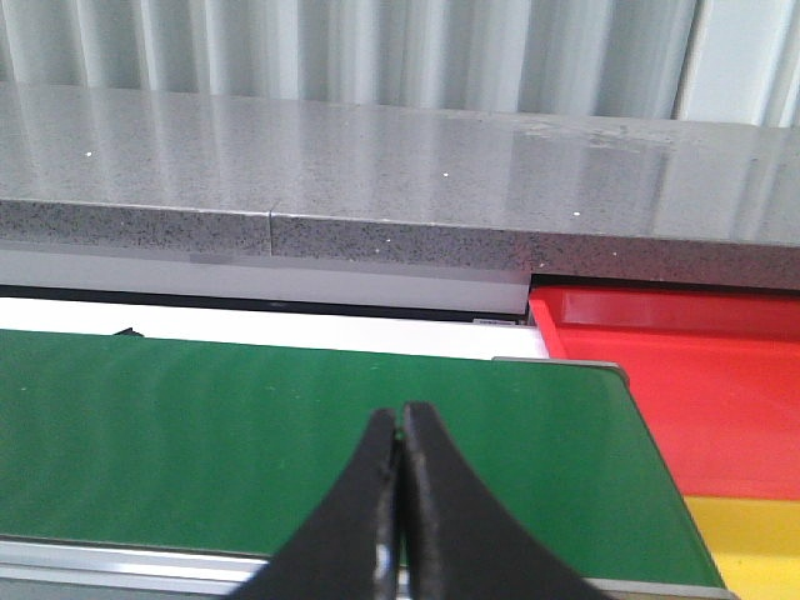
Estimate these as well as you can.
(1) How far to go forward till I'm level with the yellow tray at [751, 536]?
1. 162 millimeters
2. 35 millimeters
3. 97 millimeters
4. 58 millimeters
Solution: 1
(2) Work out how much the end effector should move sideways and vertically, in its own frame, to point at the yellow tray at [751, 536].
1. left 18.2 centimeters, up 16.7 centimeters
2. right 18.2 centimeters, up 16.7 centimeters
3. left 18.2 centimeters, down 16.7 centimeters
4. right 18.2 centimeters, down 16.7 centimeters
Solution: 4
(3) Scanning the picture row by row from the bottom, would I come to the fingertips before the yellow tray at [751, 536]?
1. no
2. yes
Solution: 1
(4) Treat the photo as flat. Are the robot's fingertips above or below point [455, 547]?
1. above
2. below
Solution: 1
